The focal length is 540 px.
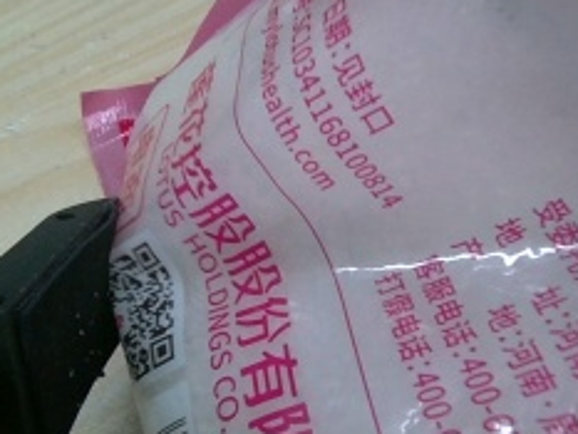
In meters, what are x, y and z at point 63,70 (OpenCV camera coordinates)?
(-0.065, -0.042, 0.157)

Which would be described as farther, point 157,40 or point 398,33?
point 157,40

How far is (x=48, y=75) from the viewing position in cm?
15.6

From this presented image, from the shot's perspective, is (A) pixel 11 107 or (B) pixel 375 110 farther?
(A) pixel 11 107

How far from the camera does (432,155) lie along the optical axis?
0.081 meters

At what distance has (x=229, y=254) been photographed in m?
0.078

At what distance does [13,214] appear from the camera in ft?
0.430

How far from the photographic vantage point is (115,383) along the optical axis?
10.8 cm

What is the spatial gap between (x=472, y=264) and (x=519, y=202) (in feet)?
0.040

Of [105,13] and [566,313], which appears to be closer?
[566,313]

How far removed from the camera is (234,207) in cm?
8.0

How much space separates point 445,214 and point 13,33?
150mm

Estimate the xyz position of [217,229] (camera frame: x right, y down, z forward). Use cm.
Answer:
(-1.1, 0.2, 7.9)

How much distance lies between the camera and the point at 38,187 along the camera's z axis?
135 mm

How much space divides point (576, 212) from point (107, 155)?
0.107m

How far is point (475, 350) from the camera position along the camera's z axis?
0.067m

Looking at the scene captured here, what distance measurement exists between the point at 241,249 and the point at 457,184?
0.034 meters

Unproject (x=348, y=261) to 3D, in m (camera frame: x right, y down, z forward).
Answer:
(0.008, 0.006, 0.076)

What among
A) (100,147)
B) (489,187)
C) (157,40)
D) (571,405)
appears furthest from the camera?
(157,40)

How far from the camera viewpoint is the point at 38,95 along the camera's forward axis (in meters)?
0.152

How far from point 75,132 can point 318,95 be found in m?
0.086

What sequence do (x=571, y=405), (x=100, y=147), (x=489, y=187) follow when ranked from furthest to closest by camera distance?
(x=100, y=147) → (x=489, y=187) → (x=571, y=405)
